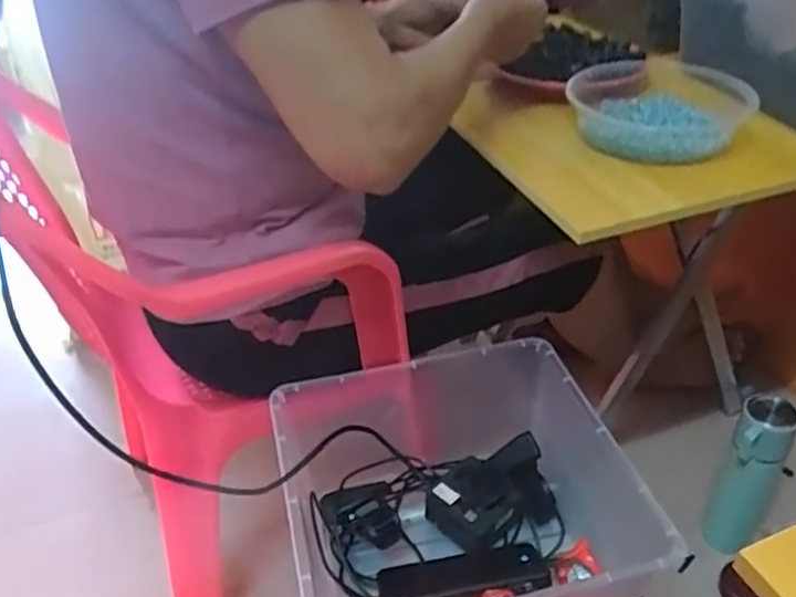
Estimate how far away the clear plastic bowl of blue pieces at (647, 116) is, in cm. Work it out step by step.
Endpoints: (566, 98), (759, 98)
Physical span ≈ 21.2 cm
Span in pixels = 759 - 566 = 193 px
Focal length ≈ 710 px
Depth = focal length * physical span / span in pixels = 710 * 21.2 / 193 = 78.0 cm
